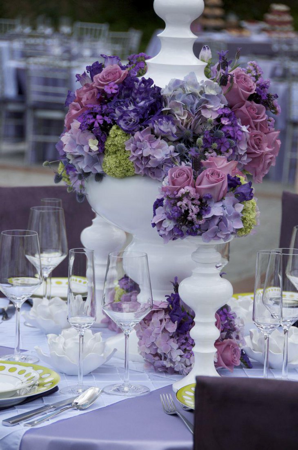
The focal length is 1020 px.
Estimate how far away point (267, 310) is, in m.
1.643
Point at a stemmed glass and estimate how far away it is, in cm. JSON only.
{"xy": [126, 304], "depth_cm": 162.5}
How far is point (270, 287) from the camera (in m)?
1.638
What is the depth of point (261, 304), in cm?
164.7
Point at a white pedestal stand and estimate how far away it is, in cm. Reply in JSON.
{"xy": [204, 308], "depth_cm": 166.7}
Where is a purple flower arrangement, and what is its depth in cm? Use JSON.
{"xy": [179, 342], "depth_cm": 174.6}
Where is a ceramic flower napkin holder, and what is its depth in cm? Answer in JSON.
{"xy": [71, 351], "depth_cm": 172.4}
